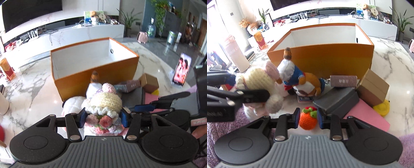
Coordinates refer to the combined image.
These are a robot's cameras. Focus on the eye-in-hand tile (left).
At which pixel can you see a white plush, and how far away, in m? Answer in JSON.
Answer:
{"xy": [73, 104], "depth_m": 0.237}

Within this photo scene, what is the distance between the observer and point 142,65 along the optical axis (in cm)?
49.0

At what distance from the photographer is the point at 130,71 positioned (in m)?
0.36

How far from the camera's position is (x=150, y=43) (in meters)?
1.88

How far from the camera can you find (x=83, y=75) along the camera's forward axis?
25.6cm

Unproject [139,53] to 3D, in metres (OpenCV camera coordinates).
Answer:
(0.235, -0.224, 0.584)

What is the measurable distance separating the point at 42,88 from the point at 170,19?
131.41 inches

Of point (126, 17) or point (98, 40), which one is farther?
point (126, 17)

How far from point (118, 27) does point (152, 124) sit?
204.7 cm

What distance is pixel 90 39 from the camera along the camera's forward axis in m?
1.65

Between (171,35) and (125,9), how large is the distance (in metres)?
1.44

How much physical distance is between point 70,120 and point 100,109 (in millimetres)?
43

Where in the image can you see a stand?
(171,75)

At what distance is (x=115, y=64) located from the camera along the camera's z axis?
0.29m

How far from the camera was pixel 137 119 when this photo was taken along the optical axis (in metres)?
0.09

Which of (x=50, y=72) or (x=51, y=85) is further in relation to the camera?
(x=50, y=72)

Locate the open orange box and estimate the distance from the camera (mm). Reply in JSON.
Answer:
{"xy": [114, 72], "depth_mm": 314}

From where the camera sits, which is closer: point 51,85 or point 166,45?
point 51,85

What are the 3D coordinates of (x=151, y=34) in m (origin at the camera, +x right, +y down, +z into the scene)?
(1.291, -1.438, 2.110)

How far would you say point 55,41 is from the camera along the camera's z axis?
138.7cm

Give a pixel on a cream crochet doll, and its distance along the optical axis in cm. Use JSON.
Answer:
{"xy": [106, 101], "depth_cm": 12.4}
